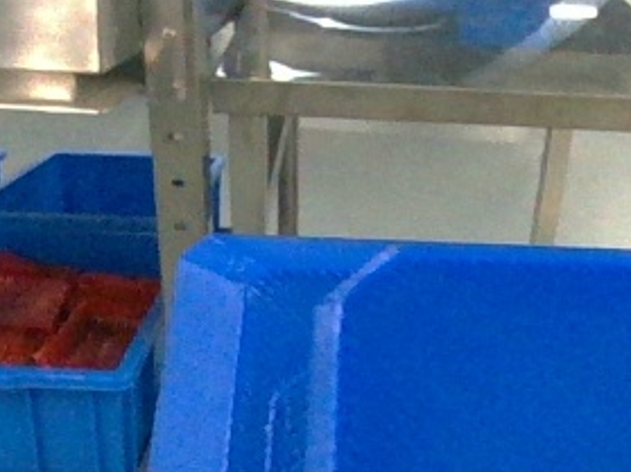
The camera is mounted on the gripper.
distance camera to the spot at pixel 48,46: 739 mm.
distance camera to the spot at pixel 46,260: 1388 mm.
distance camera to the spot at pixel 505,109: 962 mm.
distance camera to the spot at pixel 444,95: 959 mm.
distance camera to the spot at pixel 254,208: 1030 mm.
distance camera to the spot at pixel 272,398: 65 mm.
